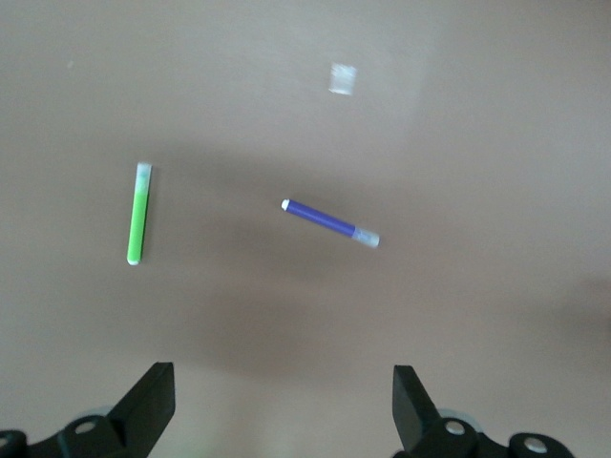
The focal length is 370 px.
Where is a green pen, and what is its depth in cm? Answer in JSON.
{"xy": [139, 214], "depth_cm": 46.2}
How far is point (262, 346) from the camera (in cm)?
53.0
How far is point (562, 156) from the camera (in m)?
0.453
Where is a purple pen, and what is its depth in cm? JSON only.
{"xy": [329, 222], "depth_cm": 47.3}
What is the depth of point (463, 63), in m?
0.416
